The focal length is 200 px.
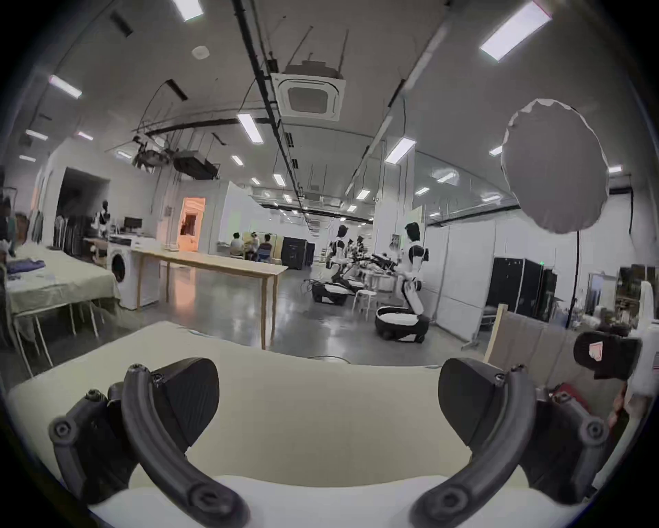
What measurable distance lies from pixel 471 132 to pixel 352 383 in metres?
6.645

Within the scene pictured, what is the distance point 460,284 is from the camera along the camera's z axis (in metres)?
2.598

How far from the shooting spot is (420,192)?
24.677 ft

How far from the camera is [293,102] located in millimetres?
2369

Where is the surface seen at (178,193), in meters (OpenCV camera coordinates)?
(-5.923, -2.768, 5.808)

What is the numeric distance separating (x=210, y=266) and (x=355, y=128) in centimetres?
608.5

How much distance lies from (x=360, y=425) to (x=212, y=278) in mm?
4968

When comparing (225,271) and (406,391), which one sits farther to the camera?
(225,271)

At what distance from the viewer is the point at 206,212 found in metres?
5.969

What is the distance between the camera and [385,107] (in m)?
4.009

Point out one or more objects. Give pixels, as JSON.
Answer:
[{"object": "white band", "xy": [321, 500]}, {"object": "stand", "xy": [554, 166]}]

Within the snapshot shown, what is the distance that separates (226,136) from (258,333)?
7890 millimetres

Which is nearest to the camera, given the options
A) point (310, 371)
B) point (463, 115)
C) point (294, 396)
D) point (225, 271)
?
point (294, 396)

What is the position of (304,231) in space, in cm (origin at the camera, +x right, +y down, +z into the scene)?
(-108.6, -144.0, 831.1)

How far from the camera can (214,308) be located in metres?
2.537

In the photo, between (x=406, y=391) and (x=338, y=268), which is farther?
(x=338, y=268)

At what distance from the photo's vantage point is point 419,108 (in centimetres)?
372.1

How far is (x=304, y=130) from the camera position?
5.748 meters
